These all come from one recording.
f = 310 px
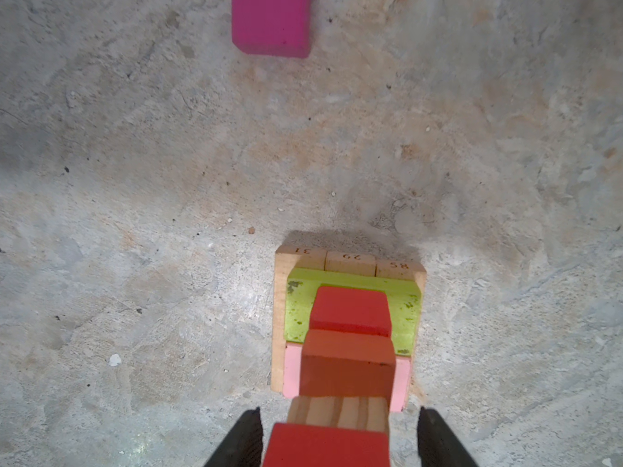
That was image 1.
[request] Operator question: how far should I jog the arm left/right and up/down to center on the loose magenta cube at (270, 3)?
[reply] Left by 1.0 inches, then up by 4.5 inches
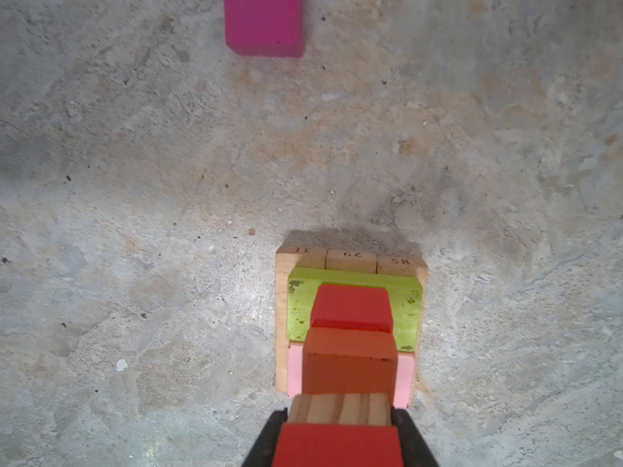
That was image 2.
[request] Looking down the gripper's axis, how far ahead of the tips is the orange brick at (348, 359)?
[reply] 0.4 inches
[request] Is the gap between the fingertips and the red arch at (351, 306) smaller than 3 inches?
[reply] Yes
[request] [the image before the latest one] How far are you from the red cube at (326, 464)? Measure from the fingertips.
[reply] 0.8 inches
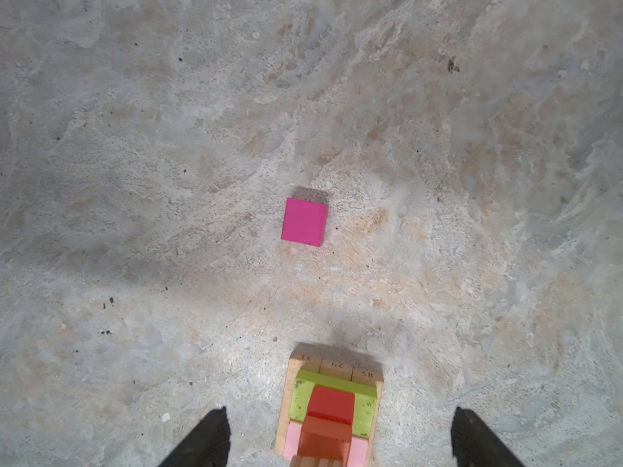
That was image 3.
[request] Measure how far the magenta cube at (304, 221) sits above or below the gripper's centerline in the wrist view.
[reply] Up by 0.1 inches
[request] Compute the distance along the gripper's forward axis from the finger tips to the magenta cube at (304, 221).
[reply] 6.0 inches
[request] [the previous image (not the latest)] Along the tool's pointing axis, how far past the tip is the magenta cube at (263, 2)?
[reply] 3.6 inches
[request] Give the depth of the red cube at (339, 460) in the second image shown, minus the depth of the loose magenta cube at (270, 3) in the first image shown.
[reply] -2.0 inches
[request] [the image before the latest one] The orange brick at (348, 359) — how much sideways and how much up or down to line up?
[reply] Right by 0.2 inches, then up by 0.7 inches
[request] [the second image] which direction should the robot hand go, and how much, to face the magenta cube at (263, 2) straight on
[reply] Left by 1.1 inches, then up by 4.5 inches
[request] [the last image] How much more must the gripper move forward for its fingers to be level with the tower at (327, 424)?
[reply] 2.5 inches
